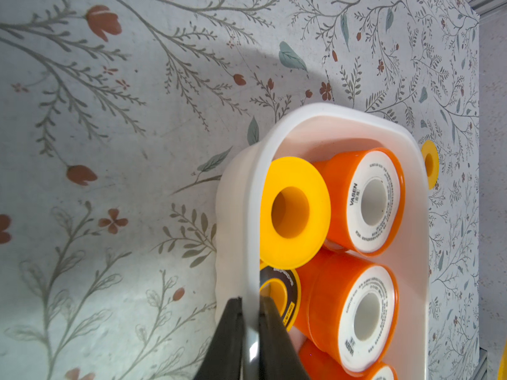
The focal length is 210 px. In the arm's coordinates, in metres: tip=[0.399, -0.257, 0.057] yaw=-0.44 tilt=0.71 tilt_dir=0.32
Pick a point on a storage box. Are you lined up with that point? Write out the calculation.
Storage box: at (328, 113)
Spot straight below the gripper: (211, 268)
Offset right in the picture ≈ 0.040 m
Offset up in the picture ≈ 0.086 m
Picture right, in the arm's axes = (cos(yaw), sin(yaw)) = (cos(-0.44), sin(-0.44)) = (0.905, -0.426)
Picture up, in the arm's axes = (-sin(yaw), cos(yaw)) = (0.426, 0.905)
Move = offset right * picture right + offset up * picture up = 0.040 * (0.905, -0.426) + 0.086 * (0.426, 0.905) = (0.073, 0.061) m
New position = tip + move = (0.399, -0.257) + (0.073, 0.061) = (0.472, -0.196) m
Distance to move = sqrt(0.073^2 + 0.061^2) = 0.095 m
Lined up (within 0.02 m)? 0.095 >= 0.02, so no
